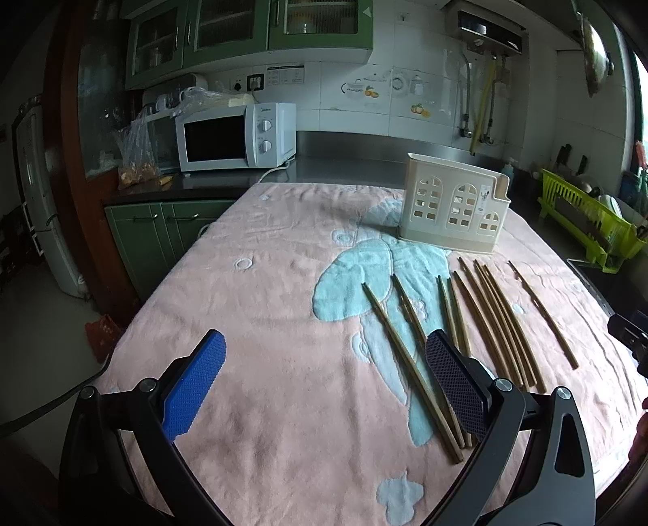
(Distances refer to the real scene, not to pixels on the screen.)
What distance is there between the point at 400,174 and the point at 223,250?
0.74 m

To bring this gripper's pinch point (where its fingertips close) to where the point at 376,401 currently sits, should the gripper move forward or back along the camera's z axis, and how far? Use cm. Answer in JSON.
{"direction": "forward", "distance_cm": 6.0}

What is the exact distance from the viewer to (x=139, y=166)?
2.624 ft

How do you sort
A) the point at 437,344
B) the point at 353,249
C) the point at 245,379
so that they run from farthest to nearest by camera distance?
1. the point at 353,249
2. the point at 245,379
3. the point at 437,344

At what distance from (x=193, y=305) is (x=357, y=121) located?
108.9cm

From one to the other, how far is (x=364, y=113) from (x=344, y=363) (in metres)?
1.13

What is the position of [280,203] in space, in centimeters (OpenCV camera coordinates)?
(-10.1, -13.0, 53.9)

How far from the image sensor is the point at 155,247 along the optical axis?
33.62 inches

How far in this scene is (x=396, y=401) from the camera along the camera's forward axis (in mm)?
190

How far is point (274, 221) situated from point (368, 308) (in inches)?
10.47

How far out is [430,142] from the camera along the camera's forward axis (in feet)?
3.45

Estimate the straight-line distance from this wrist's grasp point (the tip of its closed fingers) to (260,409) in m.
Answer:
0.12

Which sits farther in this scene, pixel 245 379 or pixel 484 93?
pixel 484 93

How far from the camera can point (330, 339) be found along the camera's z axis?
246mm

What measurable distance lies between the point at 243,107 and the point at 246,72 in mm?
431

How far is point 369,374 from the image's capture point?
21.4cm

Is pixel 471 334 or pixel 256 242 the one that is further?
pixel 256 242

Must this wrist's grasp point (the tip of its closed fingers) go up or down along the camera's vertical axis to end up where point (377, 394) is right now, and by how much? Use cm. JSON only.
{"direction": "down", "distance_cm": 8.3}

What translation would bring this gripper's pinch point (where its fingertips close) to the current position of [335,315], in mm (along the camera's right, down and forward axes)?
(10, 25, 143)

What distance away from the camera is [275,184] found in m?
0.66

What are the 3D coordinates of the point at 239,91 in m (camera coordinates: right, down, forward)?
(-0.427, -0.834, 0.959)

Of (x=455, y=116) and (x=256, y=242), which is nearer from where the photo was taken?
(x=256, y=242)

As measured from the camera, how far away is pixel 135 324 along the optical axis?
0.23 meters

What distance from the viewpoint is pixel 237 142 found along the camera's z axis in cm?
78.8

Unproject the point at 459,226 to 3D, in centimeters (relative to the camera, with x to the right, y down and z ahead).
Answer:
(22.5, -5.9, 37.8)

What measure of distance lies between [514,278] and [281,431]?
406 mm

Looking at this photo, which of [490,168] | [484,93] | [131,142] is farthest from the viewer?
[490,168]
